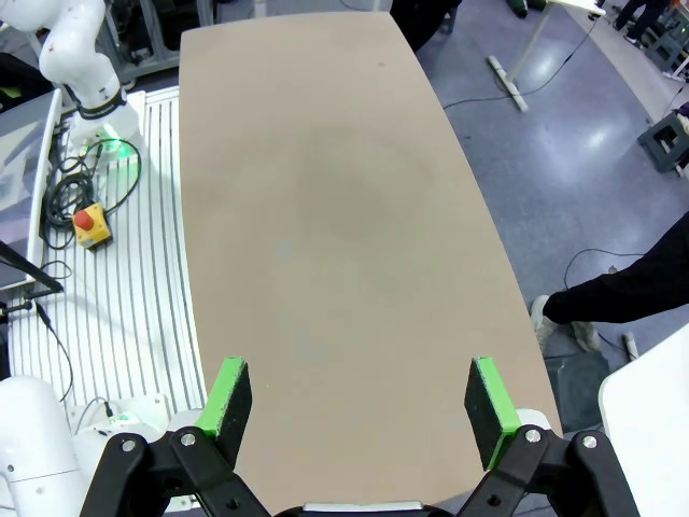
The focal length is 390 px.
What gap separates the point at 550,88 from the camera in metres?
2.299

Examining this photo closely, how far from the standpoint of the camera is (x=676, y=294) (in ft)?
2.979

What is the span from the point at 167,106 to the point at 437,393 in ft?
3.199

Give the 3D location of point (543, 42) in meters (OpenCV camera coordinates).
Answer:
(1.597, -1.826, 2.532)

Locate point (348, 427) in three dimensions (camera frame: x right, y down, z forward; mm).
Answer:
(2, 256, 592)

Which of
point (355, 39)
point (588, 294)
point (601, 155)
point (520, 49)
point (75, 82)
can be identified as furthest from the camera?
point (520, 49)

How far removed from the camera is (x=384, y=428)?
598 millimetres

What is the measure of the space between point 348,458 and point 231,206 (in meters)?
0.487

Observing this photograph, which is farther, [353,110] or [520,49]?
[520,49]

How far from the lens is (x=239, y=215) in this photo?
2.285ft

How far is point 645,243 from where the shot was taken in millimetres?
1934

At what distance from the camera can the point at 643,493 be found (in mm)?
595

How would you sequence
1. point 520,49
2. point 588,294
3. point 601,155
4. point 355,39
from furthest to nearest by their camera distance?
point 520,49, point 601,155, point 588,294, point 355,39

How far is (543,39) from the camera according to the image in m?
2.551

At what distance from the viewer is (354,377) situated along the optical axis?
62.1 centimetres

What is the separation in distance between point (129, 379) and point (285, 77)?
75.1 cm

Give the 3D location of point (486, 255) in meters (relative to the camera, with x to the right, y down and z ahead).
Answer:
(0.272, -0.022, 0.732)

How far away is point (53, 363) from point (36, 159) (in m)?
0.529

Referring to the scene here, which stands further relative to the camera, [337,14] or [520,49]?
[520,49]

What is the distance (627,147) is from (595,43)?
1386 millimetres

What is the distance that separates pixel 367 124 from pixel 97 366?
78.0 cm

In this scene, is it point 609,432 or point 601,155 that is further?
point 601,155

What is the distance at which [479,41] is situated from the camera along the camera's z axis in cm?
237.3
